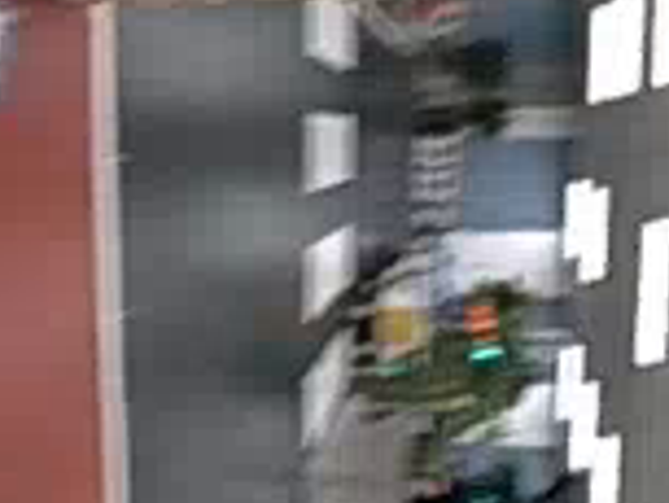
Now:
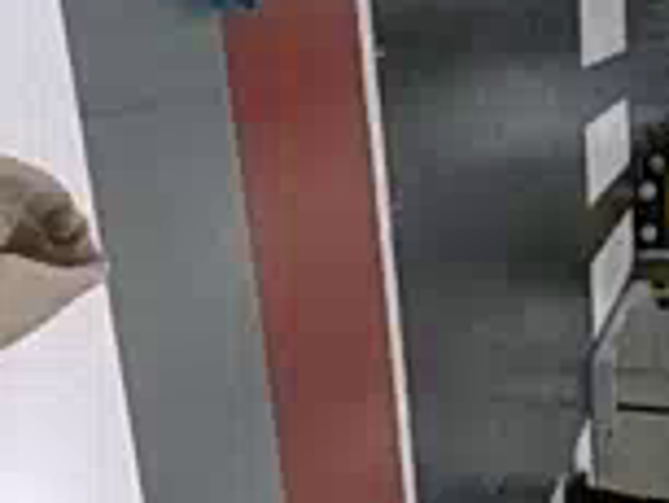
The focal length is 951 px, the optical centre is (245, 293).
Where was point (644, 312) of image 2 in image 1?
[356, 425]
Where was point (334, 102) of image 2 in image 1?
[65, 205]
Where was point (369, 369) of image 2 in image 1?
[83, 477]
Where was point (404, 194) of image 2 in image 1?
[131, 301]
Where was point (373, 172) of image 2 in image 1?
[101, 278]
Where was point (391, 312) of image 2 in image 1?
[110, 419]
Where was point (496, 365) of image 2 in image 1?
[212, 474]
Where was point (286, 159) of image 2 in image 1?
[10, 258]
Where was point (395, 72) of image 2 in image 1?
[135, 181]
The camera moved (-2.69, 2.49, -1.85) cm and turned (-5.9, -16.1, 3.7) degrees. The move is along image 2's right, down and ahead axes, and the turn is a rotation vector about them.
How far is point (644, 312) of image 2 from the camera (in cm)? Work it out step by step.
Same point in image 1: (356, 425)
Lens distortion: small
With the camera's turn undone = (356, 425) rotated by (5.9, 16.1, -3.7) degrees = (648, 315)
Disparity in x = 648 - 644 = 4 px, too small to triangulate
Estimated depth: about 814.8 cm
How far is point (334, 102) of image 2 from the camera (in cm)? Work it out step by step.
Same point in image 1: (65, 205)
Lens distortion: small
With the camera's turn undone = (65, 205) rotated by (5.9, 16.1, -3.7) degrees = (326, 110)
Disparity in x = 326 - 334 = -8 px, too small to triangulate
Estimated depth: about 277.7 cm
